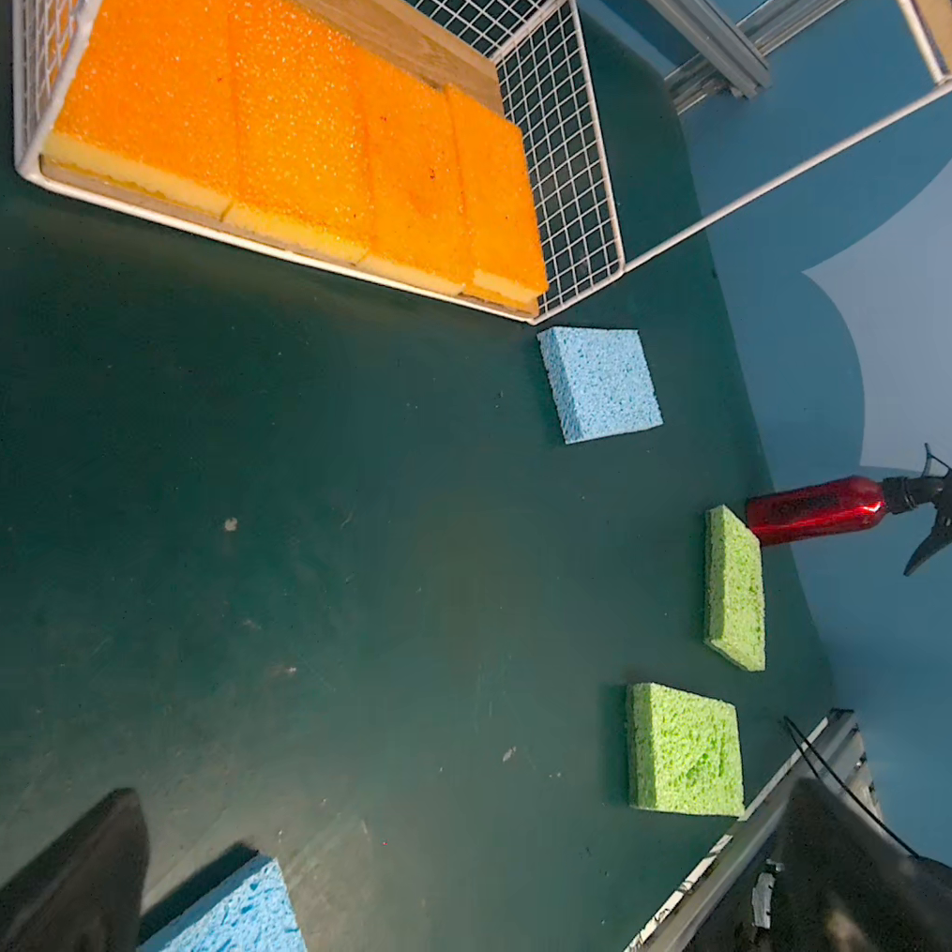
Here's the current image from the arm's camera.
Question: Seen from the camera, in which direction would pushing the orange sponge at (143, 128) sideways first bring it nearer to the green sponge at (687, 731): left or right?
a: right
b: left
Answer: a: right

Question: Suppose I mirror this picture across its vertical axis. Would the orange sponge at (143, 128) then appear on the left or right?
a: left
b: right
Answer: b: right

Question: Would a leftward sideways sweep of the gripper, in the camera's view, be the direction that could clip the green sponge at (687, 731)?
a: yes
b: no
Answer: b: no

Question: If the gripper ignored the item closer to the image's bottom edge, which of the green sponge at (687, 731) or the orange sponge at (143, 128) would it pick?
a: the green sponge
b: the orange sponge
Answer: b: the orange sponge

